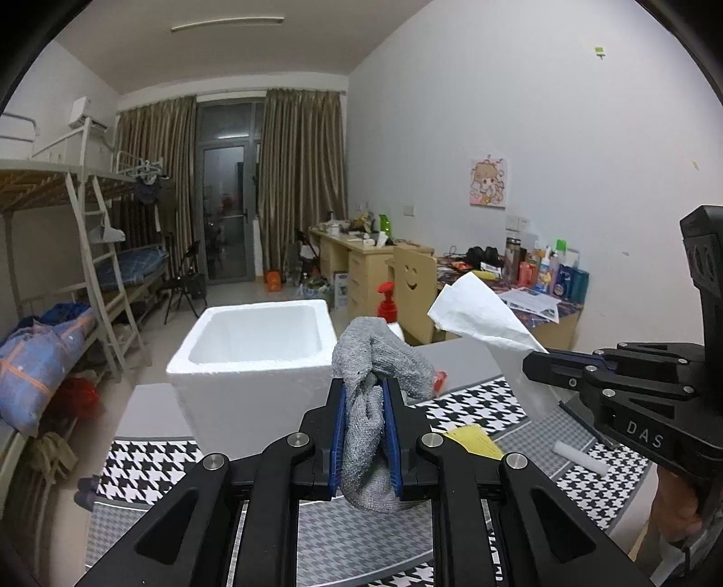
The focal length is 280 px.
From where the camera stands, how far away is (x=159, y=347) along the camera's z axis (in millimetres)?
1905

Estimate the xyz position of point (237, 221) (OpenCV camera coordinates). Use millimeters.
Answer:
(-1729, -1264, 3382)

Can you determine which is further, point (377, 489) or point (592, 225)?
point (592, 225)

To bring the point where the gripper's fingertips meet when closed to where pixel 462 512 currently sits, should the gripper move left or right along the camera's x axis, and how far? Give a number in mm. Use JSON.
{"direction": "right", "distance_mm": 23}

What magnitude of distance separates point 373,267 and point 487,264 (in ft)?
2.68

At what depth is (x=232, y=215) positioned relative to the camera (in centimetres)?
332.4

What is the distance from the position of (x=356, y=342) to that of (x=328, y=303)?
253.2 centimetres

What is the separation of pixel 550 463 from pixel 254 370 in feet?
1.31

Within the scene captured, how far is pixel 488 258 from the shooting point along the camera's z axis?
4.377ft

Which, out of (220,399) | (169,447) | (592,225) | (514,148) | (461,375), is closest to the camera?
(220,399)

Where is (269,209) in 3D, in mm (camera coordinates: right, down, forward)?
(-1233, -1373, 3310)

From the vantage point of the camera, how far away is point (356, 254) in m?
2.00

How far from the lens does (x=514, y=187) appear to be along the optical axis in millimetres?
1247

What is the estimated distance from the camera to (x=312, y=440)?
0.255 ft

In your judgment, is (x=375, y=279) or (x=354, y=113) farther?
(x=354, y=113)

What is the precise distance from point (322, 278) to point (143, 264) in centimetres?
208.3

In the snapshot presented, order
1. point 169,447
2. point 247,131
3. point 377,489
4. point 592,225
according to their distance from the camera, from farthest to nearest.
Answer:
1. point 247,131
2. point 592,225
3. point 169,447
4. point 377,489

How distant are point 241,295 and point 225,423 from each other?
10.639ft

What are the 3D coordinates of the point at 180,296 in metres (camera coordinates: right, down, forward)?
(-2.092, -0.205, 2.688)

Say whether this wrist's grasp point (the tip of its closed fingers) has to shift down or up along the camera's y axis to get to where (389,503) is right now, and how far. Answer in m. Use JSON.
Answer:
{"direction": "down", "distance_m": 0.038}

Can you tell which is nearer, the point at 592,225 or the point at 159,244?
the point at 592,225

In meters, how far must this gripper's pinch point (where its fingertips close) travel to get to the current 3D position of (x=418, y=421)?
0.04

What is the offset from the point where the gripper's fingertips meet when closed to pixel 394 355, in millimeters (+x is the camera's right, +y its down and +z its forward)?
(15, -15, 1)

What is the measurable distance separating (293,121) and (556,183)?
3338 mm

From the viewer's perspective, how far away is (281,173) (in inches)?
126.57

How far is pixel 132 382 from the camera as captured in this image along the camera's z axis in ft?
4.28

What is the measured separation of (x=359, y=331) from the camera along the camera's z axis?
0.460 feet
